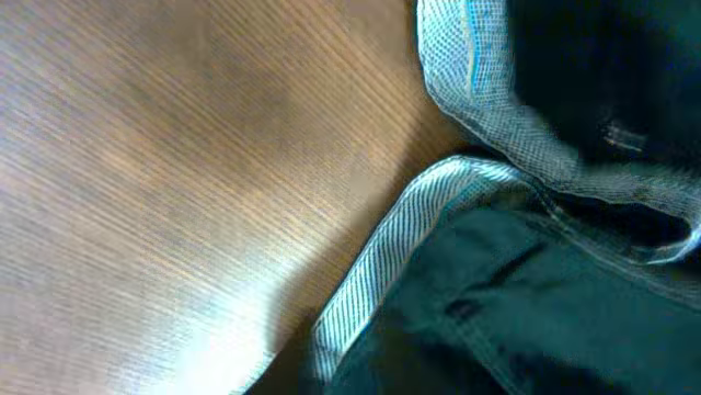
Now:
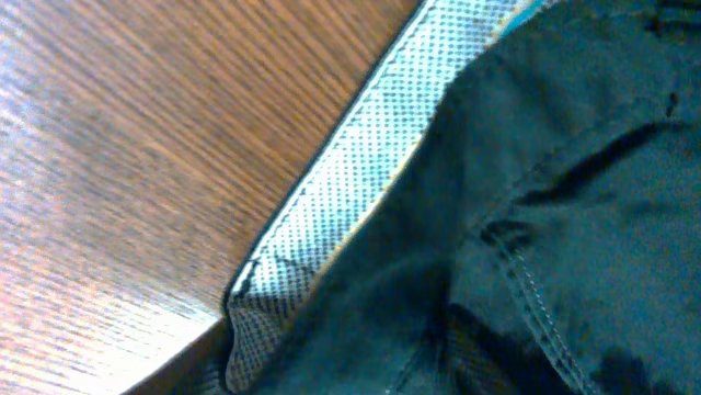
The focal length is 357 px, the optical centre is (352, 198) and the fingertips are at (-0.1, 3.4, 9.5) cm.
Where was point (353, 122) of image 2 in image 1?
[360, 264]
